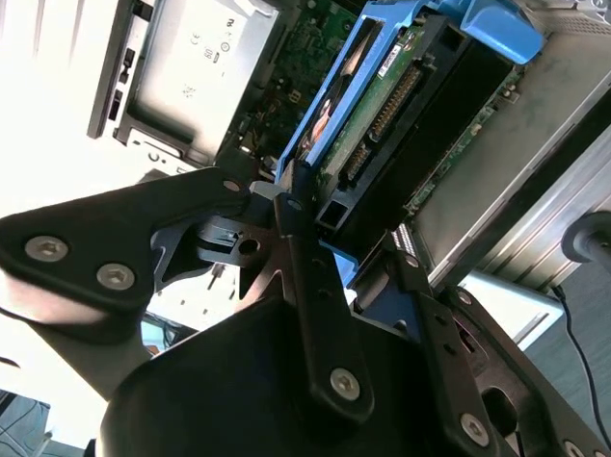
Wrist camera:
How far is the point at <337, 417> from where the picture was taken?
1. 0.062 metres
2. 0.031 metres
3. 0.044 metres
1
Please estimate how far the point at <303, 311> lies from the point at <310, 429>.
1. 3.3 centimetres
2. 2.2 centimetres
2
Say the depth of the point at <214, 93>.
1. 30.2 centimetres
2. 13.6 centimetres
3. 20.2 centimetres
1
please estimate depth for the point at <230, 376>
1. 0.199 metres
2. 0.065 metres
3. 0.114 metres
2
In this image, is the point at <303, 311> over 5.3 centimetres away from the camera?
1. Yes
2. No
1
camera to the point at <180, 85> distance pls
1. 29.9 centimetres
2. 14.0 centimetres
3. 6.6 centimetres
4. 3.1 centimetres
1
